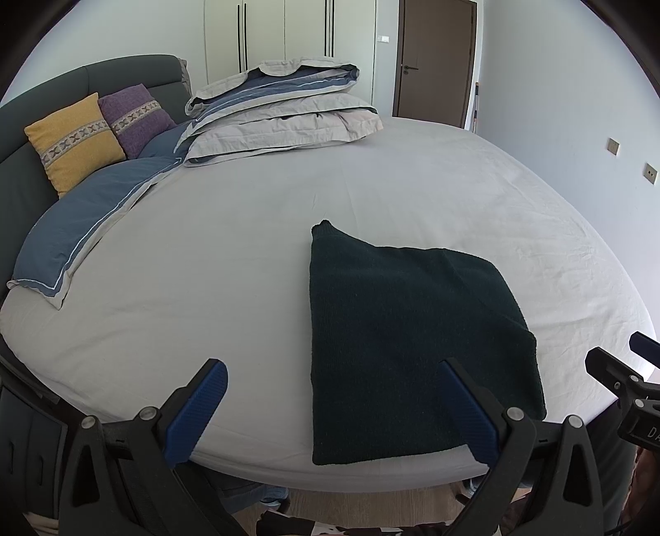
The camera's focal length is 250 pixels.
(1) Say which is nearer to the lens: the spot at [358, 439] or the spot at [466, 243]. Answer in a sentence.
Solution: From the camera's viewpoint, the closer of the spot at [358, 439] and the spot at [466, 243] is the spot at [358, 439].
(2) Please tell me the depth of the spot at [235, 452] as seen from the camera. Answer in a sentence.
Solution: From the lens, the spot at [235, 452] is about 199 mm away.
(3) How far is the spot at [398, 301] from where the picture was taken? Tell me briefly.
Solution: The spot at [398, 301] sits 266 mm from the camera.
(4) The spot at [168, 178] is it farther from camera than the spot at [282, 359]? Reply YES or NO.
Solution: YES
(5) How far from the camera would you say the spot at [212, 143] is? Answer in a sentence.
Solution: The spot at [212, 143] lies at roughly 743 mm from the camera.
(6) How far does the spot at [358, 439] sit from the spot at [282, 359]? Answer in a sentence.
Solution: A straight line from the spot at [282, 359] to the spot at [358, 439] would be 127 mm long.
